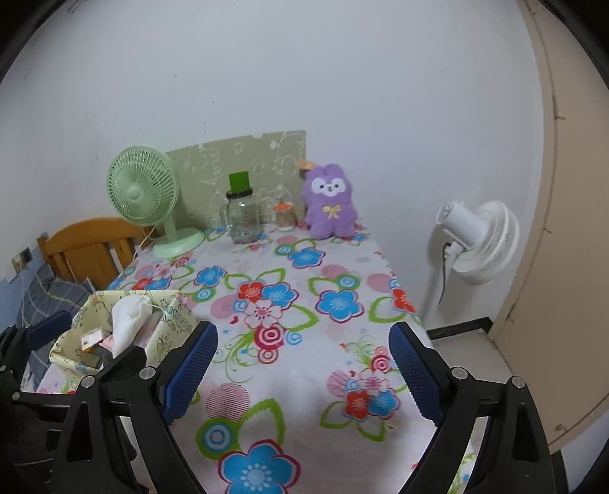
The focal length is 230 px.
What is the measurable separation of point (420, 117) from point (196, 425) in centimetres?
88.7

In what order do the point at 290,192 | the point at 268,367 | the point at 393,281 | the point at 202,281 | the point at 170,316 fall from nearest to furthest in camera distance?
the point at 170,316, the point at 268,367, the point at 393,281, the point at 202,281, the point at 290,192

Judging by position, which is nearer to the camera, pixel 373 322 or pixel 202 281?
pixel 373 322

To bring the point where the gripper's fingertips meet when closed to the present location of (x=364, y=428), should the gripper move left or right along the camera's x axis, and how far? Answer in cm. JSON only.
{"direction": "right", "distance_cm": 6.7}

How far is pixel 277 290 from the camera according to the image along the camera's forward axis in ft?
1.423

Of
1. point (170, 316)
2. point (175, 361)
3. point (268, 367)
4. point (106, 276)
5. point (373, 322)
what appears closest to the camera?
point (175, 361)

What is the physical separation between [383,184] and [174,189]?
23.69 inches

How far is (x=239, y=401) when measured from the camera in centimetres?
24.1

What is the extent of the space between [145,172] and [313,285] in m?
0.459

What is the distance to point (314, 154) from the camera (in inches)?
25.14

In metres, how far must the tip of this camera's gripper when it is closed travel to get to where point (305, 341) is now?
0.212

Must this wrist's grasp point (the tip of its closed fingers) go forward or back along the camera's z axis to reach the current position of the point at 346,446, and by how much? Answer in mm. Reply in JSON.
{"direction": "forward", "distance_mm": 58}

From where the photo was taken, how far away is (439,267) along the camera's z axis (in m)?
0.846

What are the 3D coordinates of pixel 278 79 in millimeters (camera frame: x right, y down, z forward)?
(-70, -514, 517)

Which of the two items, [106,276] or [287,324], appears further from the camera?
[106,276]

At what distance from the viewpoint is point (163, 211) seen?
1.665 ft

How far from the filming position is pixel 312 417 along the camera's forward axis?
0.223m

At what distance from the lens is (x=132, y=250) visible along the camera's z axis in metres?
0.754

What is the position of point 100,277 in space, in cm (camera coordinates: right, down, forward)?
(-94.6, 7.8, 79.4)

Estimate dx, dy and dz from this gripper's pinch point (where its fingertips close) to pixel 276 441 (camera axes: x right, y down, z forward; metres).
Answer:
(-0.029, 0.159, 0.068)

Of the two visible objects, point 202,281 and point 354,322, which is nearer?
point 354,322

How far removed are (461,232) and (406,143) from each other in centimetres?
32.0

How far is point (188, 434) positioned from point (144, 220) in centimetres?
51.3

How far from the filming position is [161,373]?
0.223ft

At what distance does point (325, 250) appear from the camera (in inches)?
21.93

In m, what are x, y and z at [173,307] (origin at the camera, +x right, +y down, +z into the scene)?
(-0.162, 0.059, 0.258)

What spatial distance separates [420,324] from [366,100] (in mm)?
612
